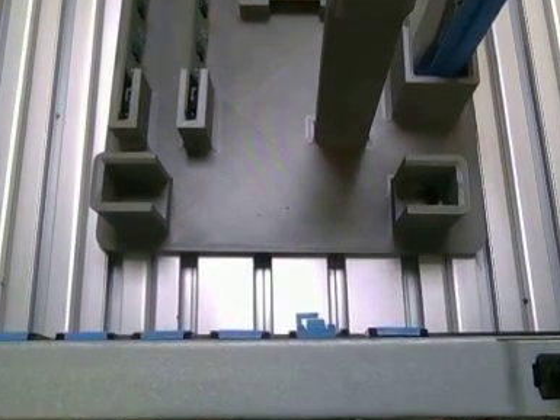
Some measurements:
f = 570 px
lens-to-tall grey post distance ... 214 millimetres
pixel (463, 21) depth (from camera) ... 252 millimetres
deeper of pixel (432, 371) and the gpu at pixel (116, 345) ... not in frame
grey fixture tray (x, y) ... (262, 183)
